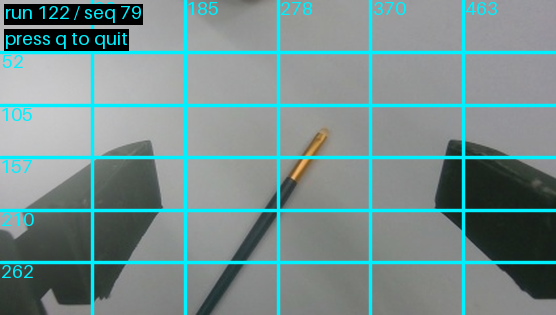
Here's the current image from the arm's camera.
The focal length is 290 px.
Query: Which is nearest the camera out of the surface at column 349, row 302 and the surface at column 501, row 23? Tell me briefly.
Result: The surface at column 349, row 302 is closest.
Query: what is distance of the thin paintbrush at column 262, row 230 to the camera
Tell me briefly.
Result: 161 mm.
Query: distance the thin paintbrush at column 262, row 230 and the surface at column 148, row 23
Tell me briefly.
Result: I get 189 mm.
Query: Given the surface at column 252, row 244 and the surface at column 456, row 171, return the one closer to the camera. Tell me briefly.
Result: That would be the surface at column 456, row 171.
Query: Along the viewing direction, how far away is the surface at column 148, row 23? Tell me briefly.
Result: Approximately 228 mm.
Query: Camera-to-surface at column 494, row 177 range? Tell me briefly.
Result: I'd estimate 72 mm.
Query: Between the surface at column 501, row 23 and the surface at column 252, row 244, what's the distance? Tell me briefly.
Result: It's about 247 mm.
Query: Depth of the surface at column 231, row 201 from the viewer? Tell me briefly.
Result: I'd say 169 mm.
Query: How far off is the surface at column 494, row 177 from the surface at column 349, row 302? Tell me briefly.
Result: About 104 mm.
